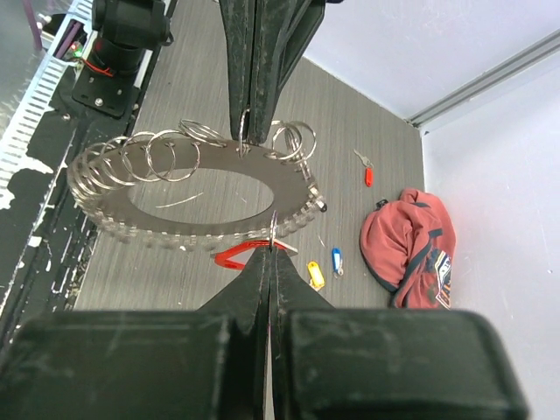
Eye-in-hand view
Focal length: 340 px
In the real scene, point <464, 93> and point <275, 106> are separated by 92.0 cm, point to point.
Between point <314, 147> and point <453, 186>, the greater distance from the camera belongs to point <453, 186>.
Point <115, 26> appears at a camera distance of 41.5 cm.
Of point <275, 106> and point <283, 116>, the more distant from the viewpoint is point <283, 116>.
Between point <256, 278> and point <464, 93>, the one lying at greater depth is point <464, 93>.
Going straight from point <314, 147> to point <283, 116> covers 8.9 cm.
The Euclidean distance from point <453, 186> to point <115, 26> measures 79.6 cm.
